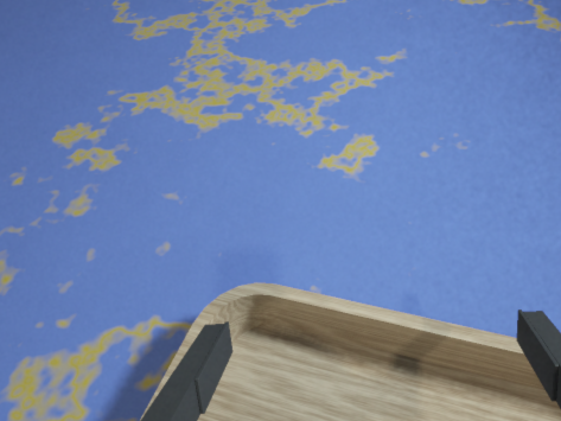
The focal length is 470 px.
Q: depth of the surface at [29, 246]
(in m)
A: The camera is 0.357 meters from the surface at [29, 246].
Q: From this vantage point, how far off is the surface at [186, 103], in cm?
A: Somewhere near 44.0 centimeters.
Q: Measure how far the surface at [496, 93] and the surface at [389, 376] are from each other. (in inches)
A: Best guess: 10.4 inches.
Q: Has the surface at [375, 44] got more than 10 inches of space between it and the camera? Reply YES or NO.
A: YES
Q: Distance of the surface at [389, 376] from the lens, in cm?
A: Depth: 24.1 centimeters.
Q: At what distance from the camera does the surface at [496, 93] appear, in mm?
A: 378 millimeters from the camera.
